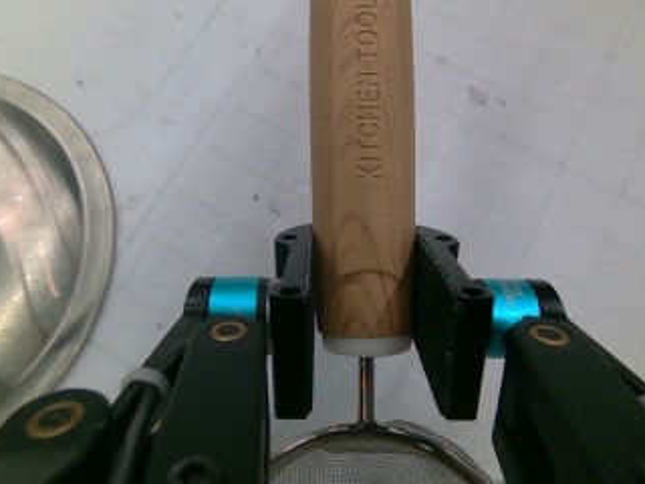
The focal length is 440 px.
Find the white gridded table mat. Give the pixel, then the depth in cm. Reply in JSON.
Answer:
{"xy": [597, 152], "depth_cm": 16.8}

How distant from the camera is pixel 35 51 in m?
0.172

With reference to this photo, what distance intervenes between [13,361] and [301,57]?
150 mm

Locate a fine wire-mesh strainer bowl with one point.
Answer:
(367, 464)

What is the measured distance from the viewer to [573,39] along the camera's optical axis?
0.595ft

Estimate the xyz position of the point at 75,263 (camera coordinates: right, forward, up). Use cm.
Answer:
(-8.5, 15.0, -0.7)

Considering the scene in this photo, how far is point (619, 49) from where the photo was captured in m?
0.181

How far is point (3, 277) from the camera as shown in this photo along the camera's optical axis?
0.486 ft

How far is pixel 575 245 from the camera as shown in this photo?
158 millimetres

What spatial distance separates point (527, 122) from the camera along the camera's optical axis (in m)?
0.170

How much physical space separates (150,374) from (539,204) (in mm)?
147

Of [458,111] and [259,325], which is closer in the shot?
[259,325]

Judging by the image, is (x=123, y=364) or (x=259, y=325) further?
(x=123, y=364)

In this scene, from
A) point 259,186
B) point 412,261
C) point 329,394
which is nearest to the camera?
point 412,261

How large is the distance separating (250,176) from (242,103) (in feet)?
0.100

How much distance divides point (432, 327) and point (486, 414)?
6.0 cm

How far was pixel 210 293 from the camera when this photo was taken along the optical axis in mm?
83

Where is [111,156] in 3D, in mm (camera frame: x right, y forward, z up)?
(-78, 161, 32)

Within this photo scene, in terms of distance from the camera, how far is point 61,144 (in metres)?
0.159
